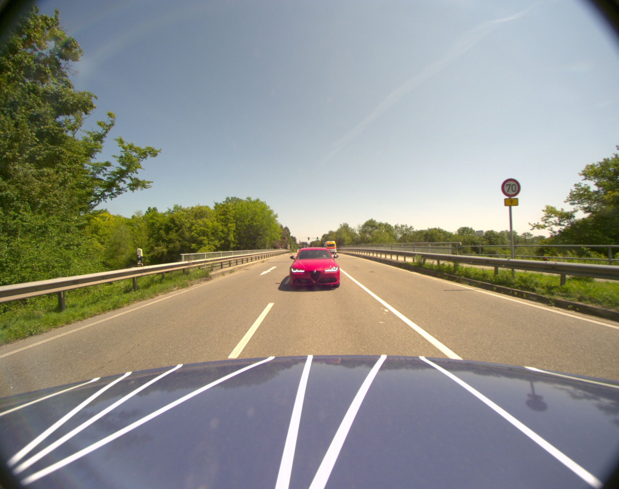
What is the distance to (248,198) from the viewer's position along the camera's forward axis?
6258cm

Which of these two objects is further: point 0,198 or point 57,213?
point 57,213

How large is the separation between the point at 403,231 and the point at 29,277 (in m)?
72.0

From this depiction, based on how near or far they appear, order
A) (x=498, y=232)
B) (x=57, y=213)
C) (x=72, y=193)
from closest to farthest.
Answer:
(x=57, y=213), (x=72, y=193), (x=498, y=232)

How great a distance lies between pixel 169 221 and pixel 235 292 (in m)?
48.2

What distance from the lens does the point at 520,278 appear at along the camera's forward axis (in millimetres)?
7031

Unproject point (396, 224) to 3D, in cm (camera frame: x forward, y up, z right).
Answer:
(6685, 699, 2621)

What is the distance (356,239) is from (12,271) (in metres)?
63.8

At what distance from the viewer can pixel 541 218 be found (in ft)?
63.2

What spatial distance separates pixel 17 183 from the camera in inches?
266

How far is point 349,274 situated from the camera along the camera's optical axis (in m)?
11.8

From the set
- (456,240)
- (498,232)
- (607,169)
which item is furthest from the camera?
(498,232)

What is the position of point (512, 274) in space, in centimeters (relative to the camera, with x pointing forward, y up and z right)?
(792, -99, 736)

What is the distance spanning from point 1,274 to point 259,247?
2047 inches

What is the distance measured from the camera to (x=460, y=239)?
67001 mm

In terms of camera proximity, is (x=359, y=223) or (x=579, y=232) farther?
(x=359, y=223)

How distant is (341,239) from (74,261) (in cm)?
5965

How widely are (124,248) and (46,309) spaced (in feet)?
155

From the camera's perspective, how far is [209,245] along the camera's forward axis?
43.0m

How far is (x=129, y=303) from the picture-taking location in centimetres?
624

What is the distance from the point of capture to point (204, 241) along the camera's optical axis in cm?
4202

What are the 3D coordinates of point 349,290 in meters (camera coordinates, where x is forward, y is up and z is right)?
(7.81, -1.57, 1.37)

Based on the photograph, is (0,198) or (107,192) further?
(107,192)
